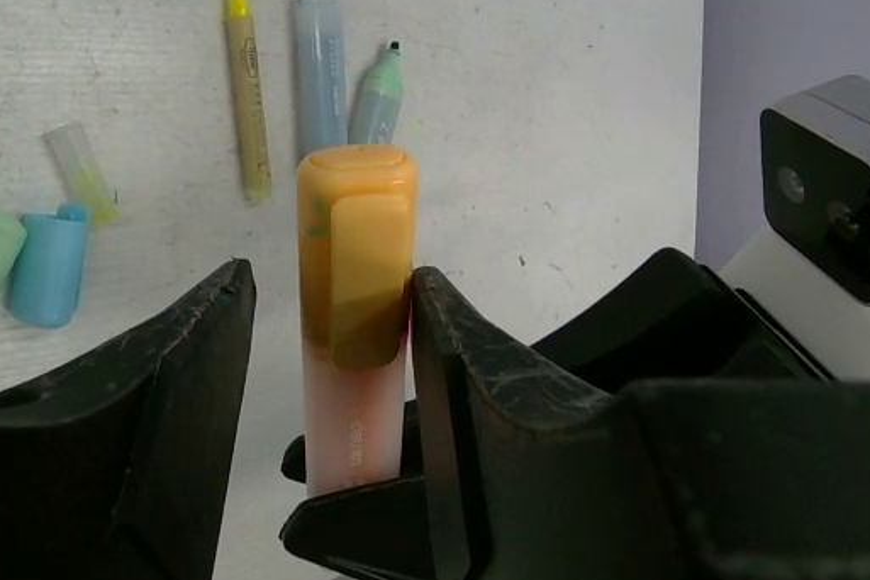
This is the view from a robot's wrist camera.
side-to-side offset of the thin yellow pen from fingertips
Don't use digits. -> Left: four centimetres
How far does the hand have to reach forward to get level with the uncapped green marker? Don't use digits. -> Seventeen centimetres
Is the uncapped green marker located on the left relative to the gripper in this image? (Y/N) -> N
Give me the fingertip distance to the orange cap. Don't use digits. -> Two centimetres
